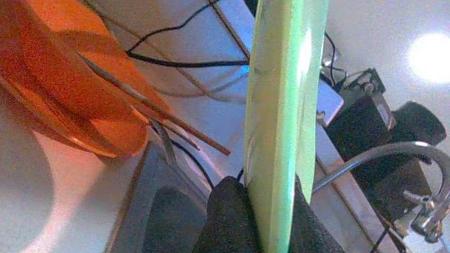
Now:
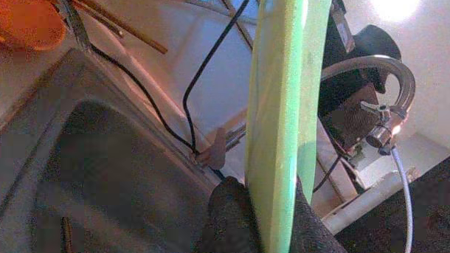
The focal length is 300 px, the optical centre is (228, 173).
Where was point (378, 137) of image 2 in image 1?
[423, 226]
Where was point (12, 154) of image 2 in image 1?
[123, 248]
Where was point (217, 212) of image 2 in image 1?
on the gripper
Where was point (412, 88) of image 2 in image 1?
out of view
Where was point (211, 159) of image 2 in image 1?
hidden
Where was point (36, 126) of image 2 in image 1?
[135, 220]
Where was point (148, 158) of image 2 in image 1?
hidden
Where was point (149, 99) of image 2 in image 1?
[207, 177]
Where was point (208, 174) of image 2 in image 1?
hidden
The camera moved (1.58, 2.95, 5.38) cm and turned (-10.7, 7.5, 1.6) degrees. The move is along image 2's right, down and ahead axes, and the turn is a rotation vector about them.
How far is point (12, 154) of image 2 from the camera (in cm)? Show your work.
Match in image 1: (123, 248)
Lens distortion: small
Without the rotation = (123, 248) rotated by (10.7, -7.5, -1.6) degrees = (82, 196)
Parallax in x = 82 - 12 = 70 px
Pixels from centre = 82 - 228 = -146 px
Depth = (focal length × move right - pixels from centre × move ahead) / parallax = (300 × 1.58 - (-146) × 5.38) / 70 = (474 - (-785.48)) / 70 = 1259.48 / 70 = 18.0 cm
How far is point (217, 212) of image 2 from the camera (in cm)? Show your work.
Match in image 1: it moves with the camera, so can't triangulate
Depth by eye ≈ 7.0 cm
